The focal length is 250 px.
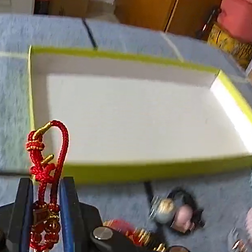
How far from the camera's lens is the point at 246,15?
0.95 metres

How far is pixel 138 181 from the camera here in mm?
208

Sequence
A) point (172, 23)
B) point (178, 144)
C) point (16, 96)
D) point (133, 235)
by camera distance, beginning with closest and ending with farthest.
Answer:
point (133, 235) → point (16, 96) → point (178, 144) → point (172, 23)

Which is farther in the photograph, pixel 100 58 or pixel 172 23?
pixel 172 23

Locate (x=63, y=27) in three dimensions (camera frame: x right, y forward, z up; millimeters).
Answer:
(-89, 355, 152)

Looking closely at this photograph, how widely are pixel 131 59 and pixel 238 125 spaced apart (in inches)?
6.84

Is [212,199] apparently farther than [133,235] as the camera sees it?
Yes

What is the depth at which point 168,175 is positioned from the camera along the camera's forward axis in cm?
21.4

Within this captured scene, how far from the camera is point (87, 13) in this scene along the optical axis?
1.66 metres

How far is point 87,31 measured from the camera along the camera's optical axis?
369mm

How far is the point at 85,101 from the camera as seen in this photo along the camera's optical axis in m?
0.26

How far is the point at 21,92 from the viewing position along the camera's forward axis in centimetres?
23.3

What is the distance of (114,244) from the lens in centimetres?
7.0

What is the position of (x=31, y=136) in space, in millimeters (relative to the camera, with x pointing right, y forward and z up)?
(-52, 131, -6)

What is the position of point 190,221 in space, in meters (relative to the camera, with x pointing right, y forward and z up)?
(0.058, 0.195, -0.077)

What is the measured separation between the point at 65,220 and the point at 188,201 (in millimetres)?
149

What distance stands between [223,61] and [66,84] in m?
0.35

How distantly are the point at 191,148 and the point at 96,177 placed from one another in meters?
0.12

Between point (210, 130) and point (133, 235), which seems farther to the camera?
point (210, 130)

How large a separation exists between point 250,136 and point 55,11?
4.966 feet

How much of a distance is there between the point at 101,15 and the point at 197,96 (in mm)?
1579

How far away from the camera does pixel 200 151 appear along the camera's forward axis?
266 mm

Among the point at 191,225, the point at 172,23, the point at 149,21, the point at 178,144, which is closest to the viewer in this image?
the point at 191,225
